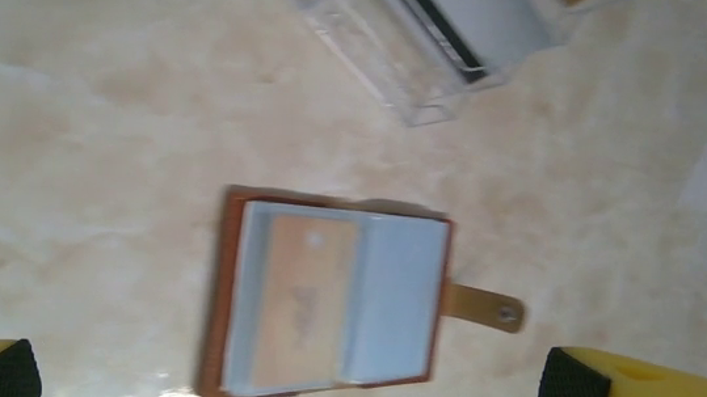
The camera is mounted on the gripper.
### am I lined up on the tan card at column 310, row 265 to within 3.7 cm
Answer in JSON.
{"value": false}

### How much reach is still needed along the approach axis to get level with the tan card at column 310, row 265? Give it in centimetres. Answer in JSON.
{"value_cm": 15.1}

